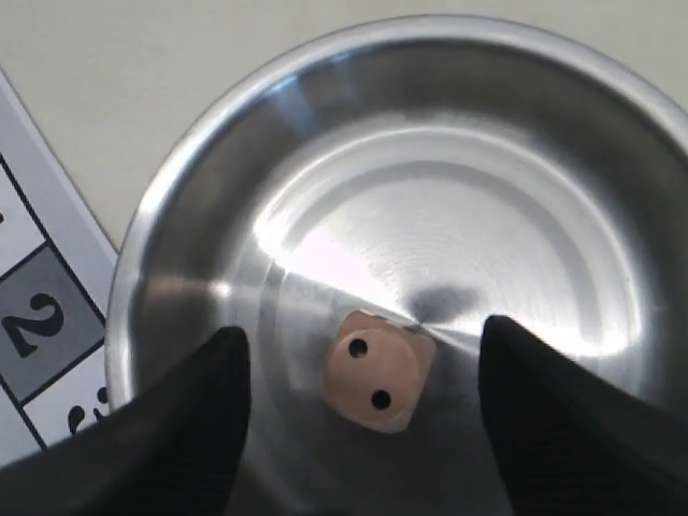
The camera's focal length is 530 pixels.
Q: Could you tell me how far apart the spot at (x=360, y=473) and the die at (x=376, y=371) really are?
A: 46 mm
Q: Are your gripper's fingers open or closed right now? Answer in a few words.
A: They are open.
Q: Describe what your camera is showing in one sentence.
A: A tan die with two black dots facing up sits in a shiny metal bowl between two dark gripper fingers, with part of a printed number sheet visible on the left.
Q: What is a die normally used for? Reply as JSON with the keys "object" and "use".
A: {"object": "die", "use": "rolling to get a random number in games"}
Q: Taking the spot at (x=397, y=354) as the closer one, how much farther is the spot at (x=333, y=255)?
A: 35 mm
